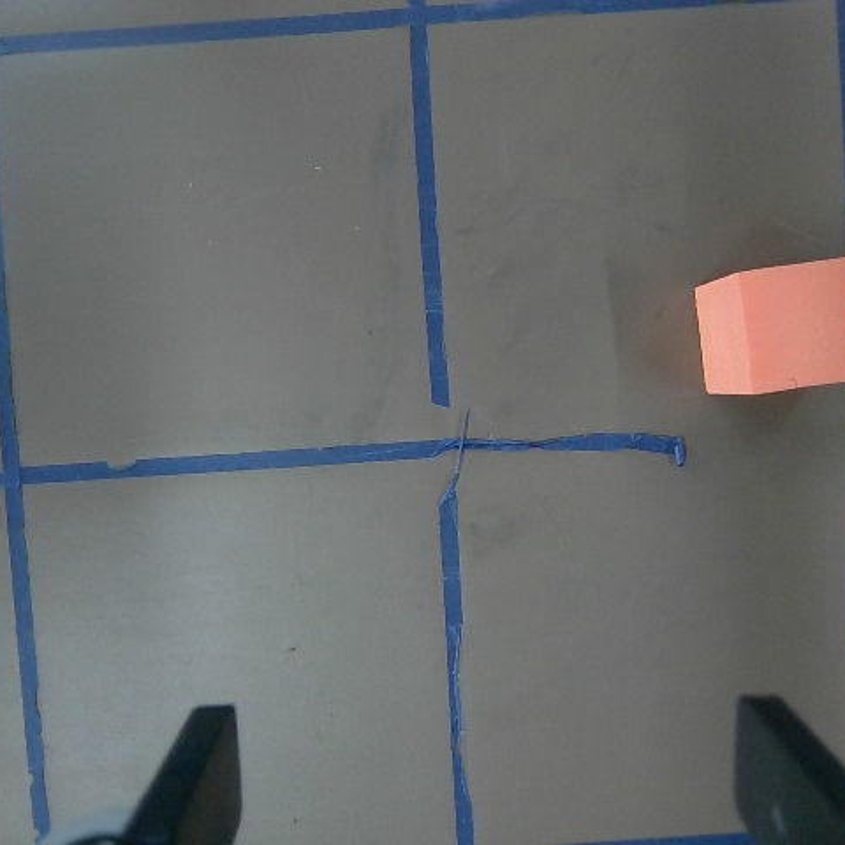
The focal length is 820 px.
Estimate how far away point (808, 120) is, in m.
0.45
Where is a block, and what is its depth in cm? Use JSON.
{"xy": [778, 326], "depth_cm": 39.5}
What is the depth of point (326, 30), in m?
0.45
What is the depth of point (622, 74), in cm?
44.7
